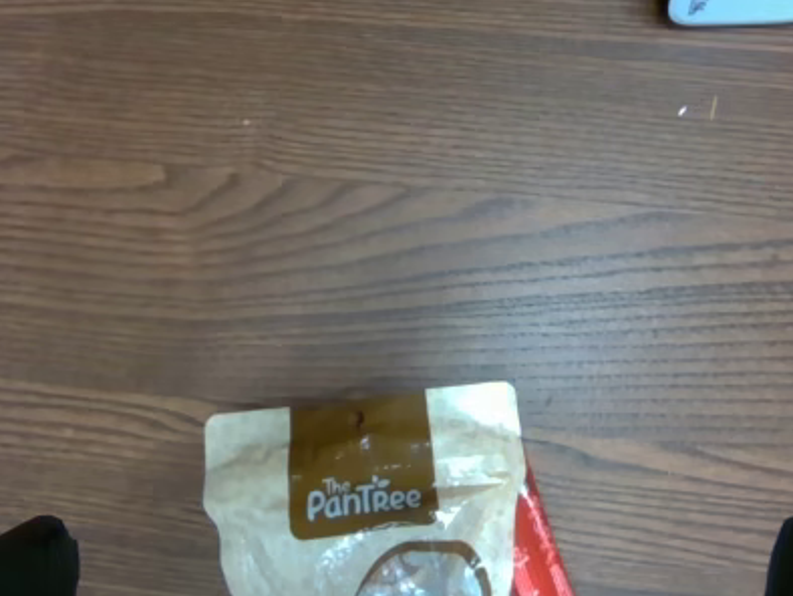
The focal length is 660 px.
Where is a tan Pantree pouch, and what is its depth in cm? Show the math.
Position in the image: (363, 486)
Edges: (220, 533), (512, 533)
Size in pixels = 512 − 220 = 292 px
Actual size ≈ 14.1 cm
Depth = focal length × actual size ÷ size in pixels = 660 × 14.1 ÷ 292 = 31.9 cm
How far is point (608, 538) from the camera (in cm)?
32.7
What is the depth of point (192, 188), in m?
0.350
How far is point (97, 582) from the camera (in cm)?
33.1
